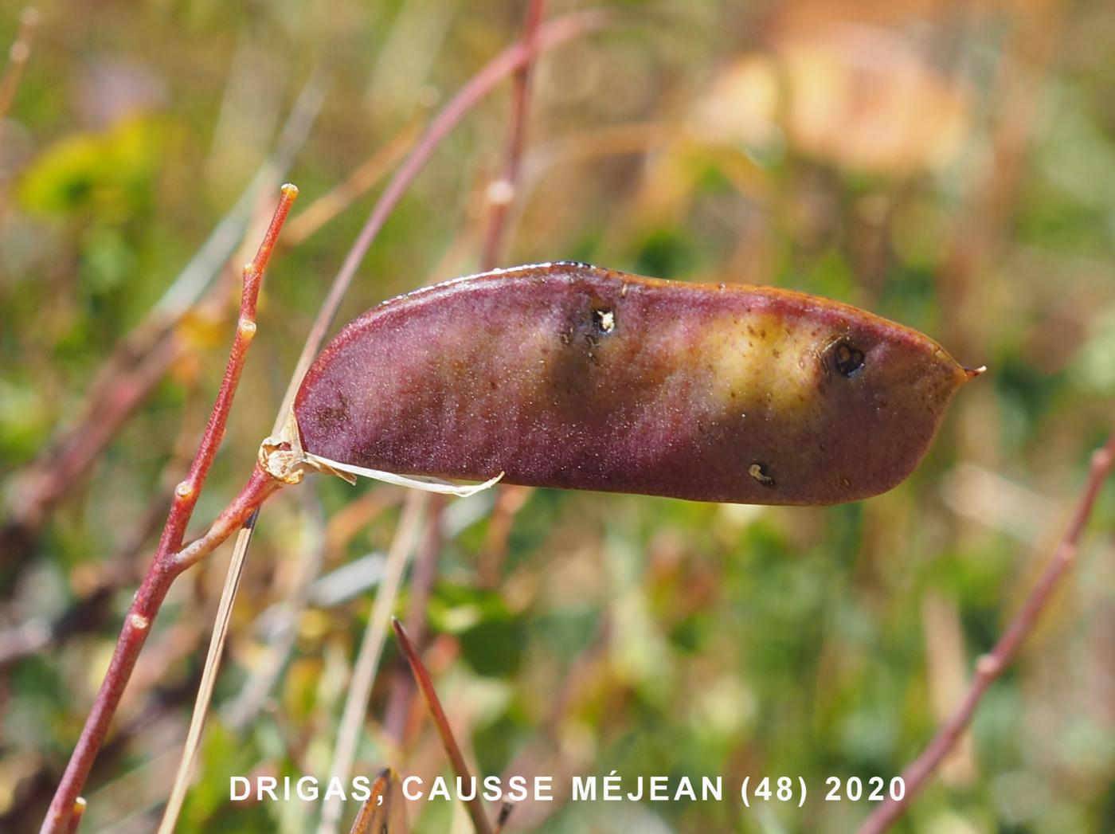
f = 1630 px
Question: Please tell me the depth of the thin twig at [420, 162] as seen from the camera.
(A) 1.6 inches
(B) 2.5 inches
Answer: (B)

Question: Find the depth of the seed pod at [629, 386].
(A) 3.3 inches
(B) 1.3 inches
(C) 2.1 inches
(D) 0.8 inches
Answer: (C)

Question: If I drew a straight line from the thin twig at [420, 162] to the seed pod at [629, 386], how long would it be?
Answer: 0.7 inches.

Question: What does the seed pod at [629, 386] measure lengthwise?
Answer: 0.8 inches.

